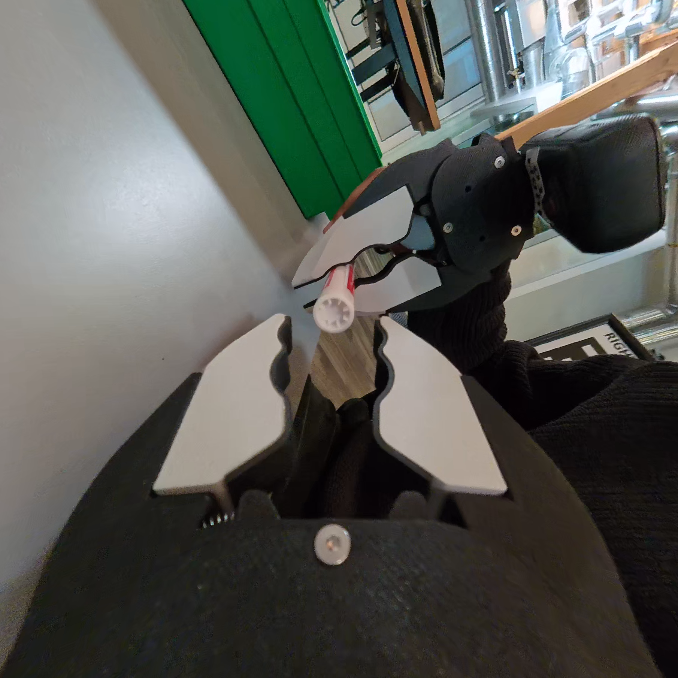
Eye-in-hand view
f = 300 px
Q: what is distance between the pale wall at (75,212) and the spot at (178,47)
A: 20.6 cm
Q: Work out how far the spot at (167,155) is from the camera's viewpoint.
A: 17.3 cm
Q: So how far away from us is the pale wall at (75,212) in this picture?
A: 11.4 cm
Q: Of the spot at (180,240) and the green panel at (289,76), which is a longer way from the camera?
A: the green panel at (289,76)
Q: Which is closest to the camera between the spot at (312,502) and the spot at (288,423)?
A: the spot at (288,423)
